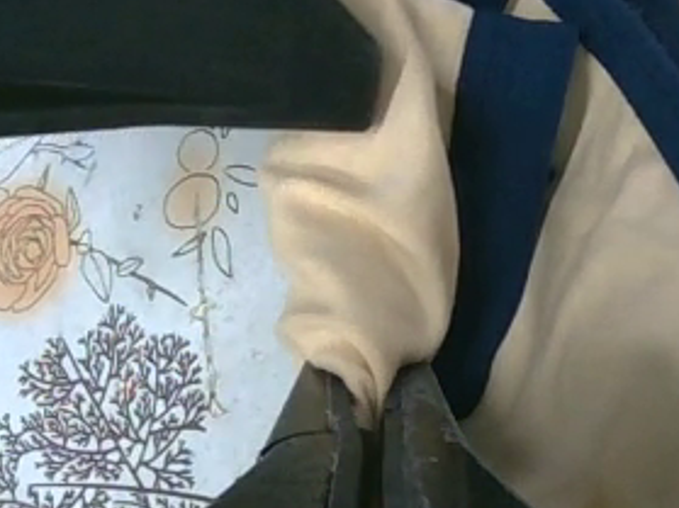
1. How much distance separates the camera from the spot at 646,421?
13.5 cm
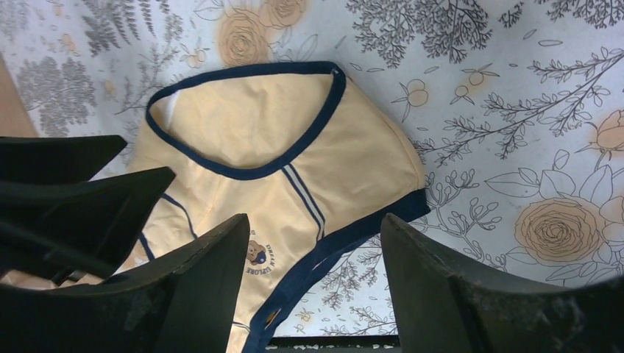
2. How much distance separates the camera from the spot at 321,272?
23.6 cm
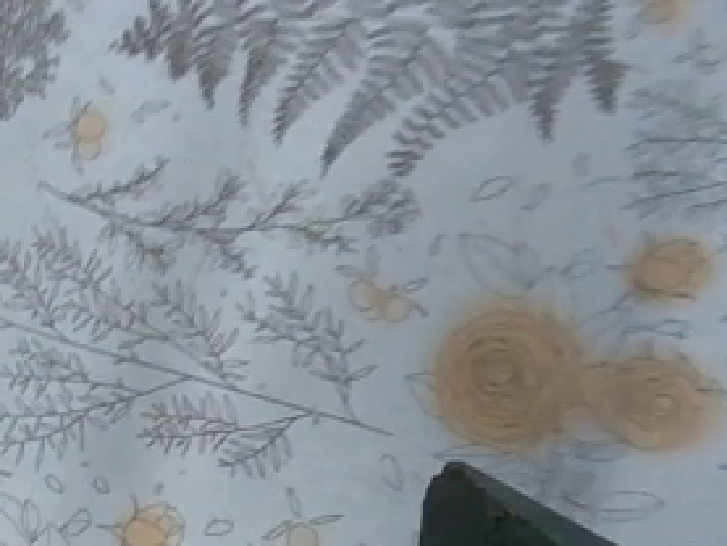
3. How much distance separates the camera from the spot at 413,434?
35.2 cm
